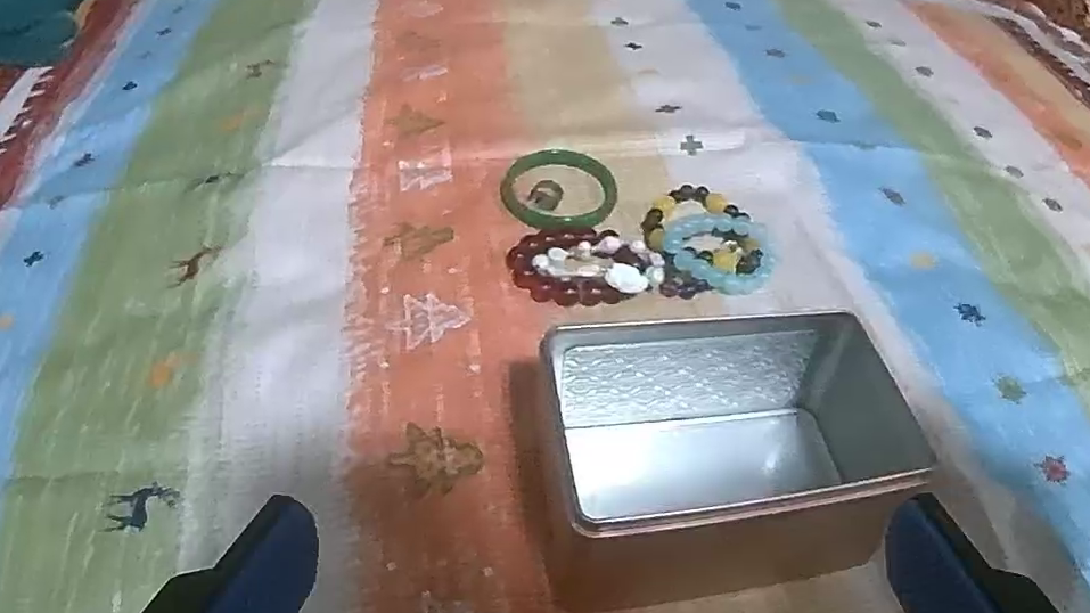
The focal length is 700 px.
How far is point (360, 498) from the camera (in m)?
0.269
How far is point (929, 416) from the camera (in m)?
0.336
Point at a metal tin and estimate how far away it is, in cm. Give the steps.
Location: (713, 454)
Edge pixels: (730, 318), (744, 588)
Apparent size = √((744 − 730)² + (588 − 318)²) = 270 px
Real size ≈ 11.1 cm
Depth = focal length × real size / apparent size = 700 × 11.1 / 270 = 28.8 cm
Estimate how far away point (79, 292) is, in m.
0.329
